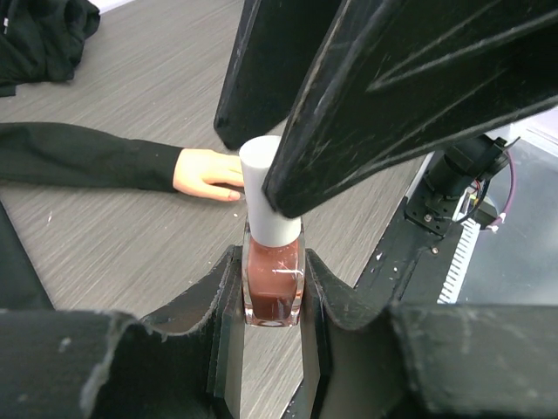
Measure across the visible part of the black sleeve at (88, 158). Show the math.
True size ≈ 7.7 cm
Edges: (86, 185), (91, 129)
Apparent size = √((91 − 86)² + (185 − 129)²) = 56 px
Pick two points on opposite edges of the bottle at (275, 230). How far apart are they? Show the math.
True size ≈ 1.9 cm
Edges: (245, 231), (302, 230)
Apparent size = √((302 − 245)² + (231 − 230)²) = 57 px
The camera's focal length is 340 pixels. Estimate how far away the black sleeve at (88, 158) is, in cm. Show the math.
Depth = focal length × true size ÷ apparent size = 340 × 7.7 ÷ 56 = 46.8 cm
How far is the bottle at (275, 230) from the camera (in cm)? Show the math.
Depth = focal length × true size ÷ apparent size = 340 × 1.9 ÷ 57 = 11.3 cm
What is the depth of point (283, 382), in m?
0.376
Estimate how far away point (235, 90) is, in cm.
9.9
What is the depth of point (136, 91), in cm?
58.6
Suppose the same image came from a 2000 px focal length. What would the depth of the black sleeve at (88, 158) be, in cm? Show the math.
Depth = focal length × true size ÷ apparent size = 2000 × 7.7 ÷ 56 = 275.0 cm
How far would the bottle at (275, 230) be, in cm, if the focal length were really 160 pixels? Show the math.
Depth = focal length × true size ÷ apparent size = 160 × 1.9 ÷ 57 = 5.3 cm
